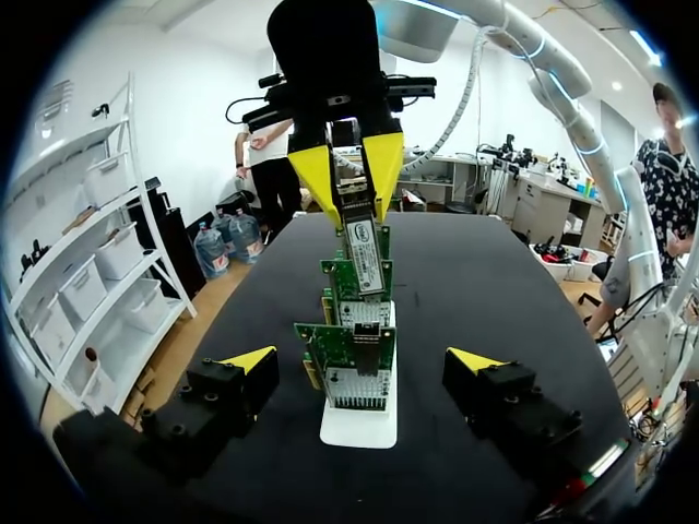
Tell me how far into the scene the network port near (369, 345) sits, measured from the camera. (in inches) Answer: 5.1 inches.
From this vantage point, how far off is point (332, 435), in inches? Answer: 7.6 inches.
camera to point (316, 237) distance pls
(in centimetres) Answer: 59.4 centimetres.
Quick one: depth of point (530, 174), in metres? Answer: 1.621 metres.
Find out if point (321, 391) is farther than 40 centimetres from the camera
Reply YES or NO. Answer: NO.
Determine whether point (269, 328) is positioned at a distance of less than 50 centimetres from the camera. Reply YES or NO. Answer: YES.
